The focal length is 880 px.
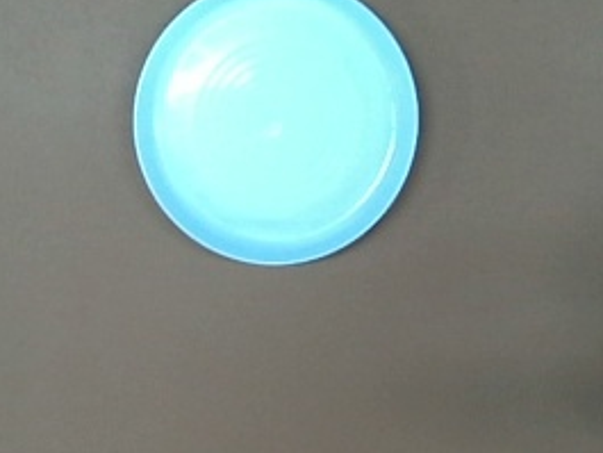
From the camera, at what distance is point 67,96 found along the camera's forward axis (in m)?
0.60

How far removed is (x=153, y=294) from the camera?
61.0cm

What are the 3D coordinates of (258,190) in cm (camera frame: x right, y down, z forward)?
(-3.0, -2.4, 59.5)

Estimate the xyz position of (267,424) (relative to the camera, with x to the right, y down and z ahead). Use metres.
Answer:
(-0.025, 0.140, 0.615)

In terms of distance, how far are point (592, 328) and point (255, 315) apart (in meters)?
0.23

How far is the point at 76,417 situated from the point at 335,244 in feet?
0.74

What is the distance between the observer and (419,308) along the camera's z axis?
1.974 ft

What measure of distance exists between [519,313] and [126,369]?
0.28m

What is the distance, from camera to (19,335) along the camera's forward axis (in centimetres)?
61.9

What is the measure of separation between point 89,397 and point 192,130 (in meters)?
0.20

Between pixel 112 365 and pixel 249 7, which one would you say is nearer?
pixel 249 7

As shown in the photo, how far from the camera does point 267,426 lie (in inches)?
24.22

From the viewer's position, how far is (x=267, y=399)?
2.013 feet

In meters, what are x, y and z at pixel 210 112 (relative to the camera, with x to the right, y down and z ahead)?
(-0.061, -0.075, 0.590)

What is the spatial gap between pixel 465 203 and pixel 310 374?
0.513ft

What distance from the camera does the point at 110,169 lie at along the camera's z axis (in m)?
0.60

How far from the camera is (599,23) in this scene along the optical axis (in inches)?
22.75

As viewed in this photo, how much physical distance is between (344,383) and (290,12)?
251mm

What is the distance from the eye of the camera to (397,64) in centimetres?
57.3

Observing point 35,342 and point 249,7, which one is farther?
point 35,342
